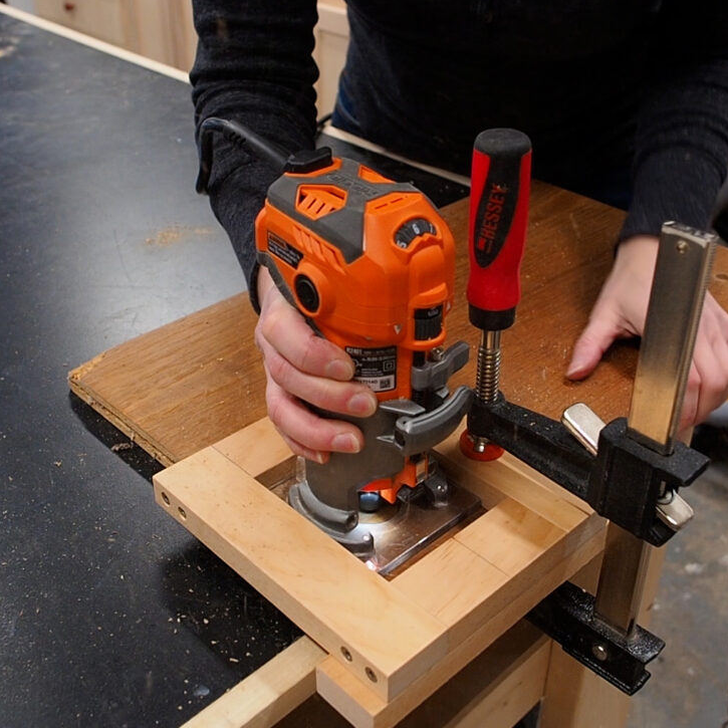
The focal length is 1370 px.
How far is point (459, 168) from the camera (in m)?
1.077
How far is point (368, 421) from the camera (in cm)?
66.2
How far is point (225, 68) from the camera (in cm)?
87.0
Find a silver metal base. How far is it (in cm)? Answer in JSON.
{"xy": [392, 522], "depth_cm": 69.7}
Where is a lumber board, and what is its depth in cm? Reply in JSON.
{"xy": [552, 310], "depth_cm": 88.2}
